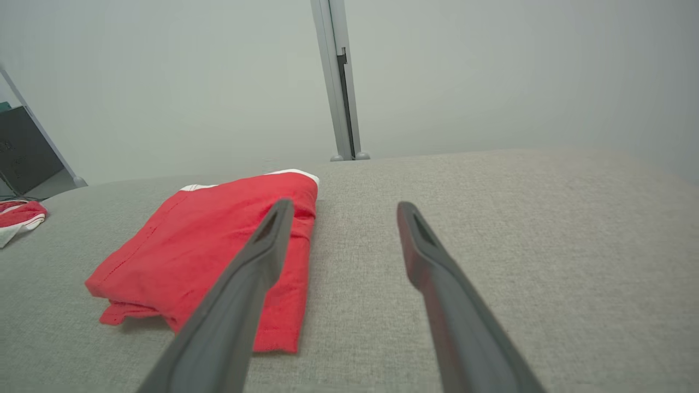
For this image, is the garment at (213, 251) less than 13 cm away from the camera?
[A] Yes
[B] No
[B]
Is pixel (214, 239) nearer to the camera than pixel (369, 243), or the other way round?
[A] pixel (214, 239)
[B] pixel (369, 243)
[A]
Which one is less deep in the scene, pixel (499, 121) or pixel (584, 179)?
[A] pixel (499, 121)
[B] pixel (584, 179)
[B]
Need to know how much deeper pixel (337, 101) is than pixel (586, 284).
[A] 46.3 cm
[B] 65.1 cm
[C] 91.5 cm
[A]
